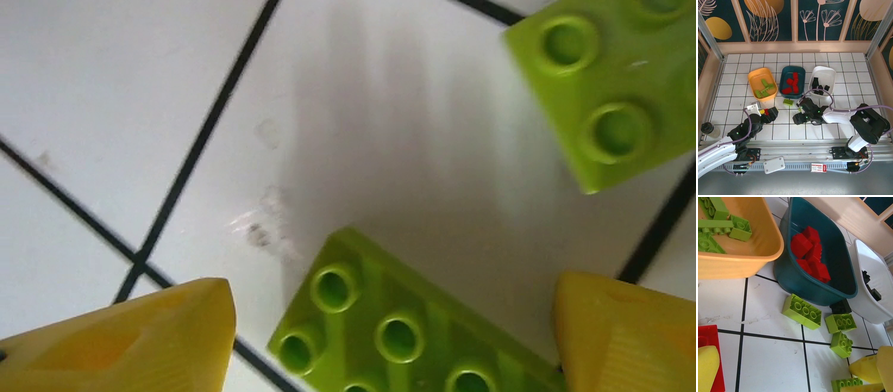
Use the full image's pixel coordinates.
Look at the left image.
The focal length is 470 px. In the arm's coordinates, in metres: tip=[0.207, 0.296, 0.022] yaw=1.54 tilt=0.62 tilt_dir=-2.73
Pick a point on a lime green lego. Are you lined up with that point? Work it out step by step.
Lime green lego: at (405, 328)
Going straight down, the gripper lands at: (395, 296)
Error right in the image: about 0.002 m
Error up in the image: about -0.007 m
Image right, in the arm's axes = (cos(yaw), sin(yaw)) = (cos(1.54), sin(1.54)) = (0.031, 1.000)
Image up, in the arm's axes = (-sin(yaw), cos(yaw)) = (-1.000, 0.031)
Move = error right * image right + error up * image up = 0.002 * (0.031, 1.000) + (-0.007) * (-1.000, 0.031) = (0.007, 0.002) m
Goal = tip + move = (0.207, 0.296) + (0.007, 0.002) = (0.214, 0.298) m
Length of the move = sqrt(0.007^2 + 0.002^2) = 0.007 m
Lined up (within 0.02 m)? 0.007 < 0.02, so yes
